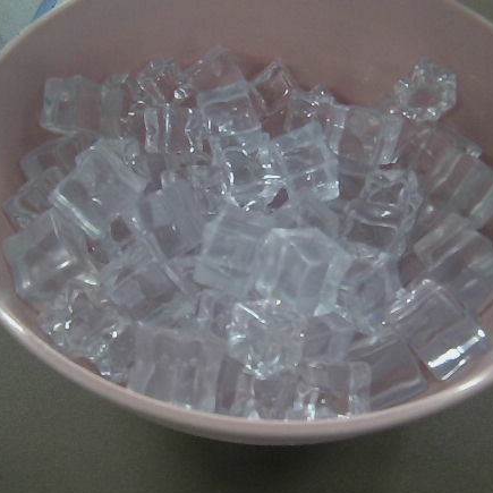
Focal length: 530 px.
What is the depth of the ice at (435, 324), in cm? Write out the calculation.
Real span ≈ 2.8 cm
Opposite edges: (408, 294), (467, 361)
Span in pixels = √((467 − 408)² + (361 − 294)²) = 89 px
Depth = focal length × real span ÷ span in pixels = 530 × 2.8 ÷ 89 = 16.7 cm
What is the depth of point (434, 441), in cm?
21.2
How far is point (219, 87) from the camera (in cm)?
22.4
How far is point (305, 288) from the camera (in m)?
0.173
